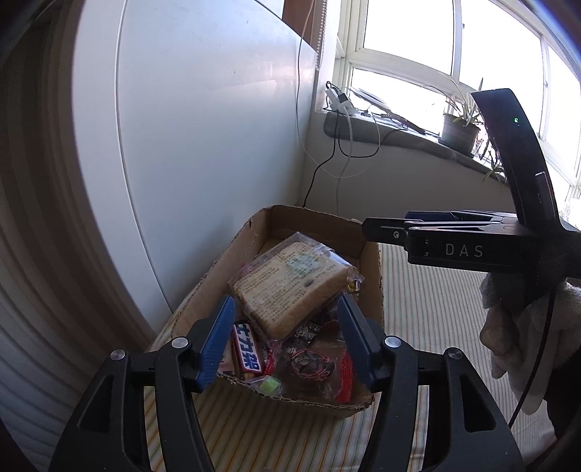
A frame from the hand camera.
[INFO] pixel [211, 127] compared to pixel [281, 220], nearer: pixel [211, 127]
[INFO] camera depth of pixel [408, 72] (metres): 0.895
[INFO] distance from pixel [248, 124] to pixel [211, 127] (metres): 0.094
[INFO] pixel [416, 181] distance to camera (metres): 0.595
[INFO] depth to pixel [392, 289] (metres): 0.301
